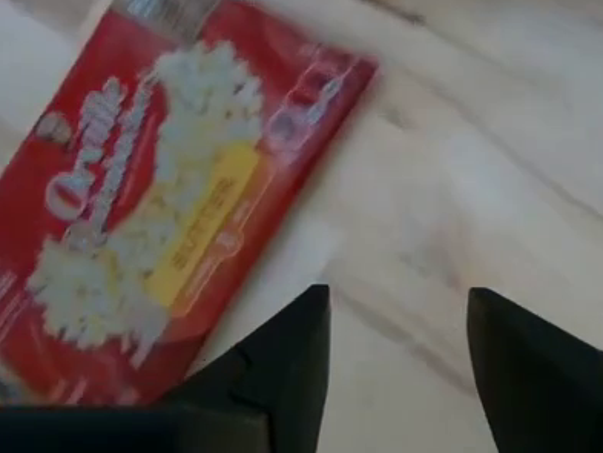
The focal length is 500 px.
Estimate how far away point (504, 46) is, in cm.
17.7
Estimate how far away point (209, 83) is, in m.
0.179
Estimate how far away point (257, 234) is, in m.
0.170
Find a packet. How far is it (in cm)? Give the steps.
Location: (92, 271)
Opposite edges: (20, 380), (264, 11)
Apparent size = √((264 − 20)² + (380 − 11)²) = 442 px
Physical size ≈ 15.7 cm
Distance = focal length × physical size / apparent size = 500 × 15.7 / 442 = 17.8 cm
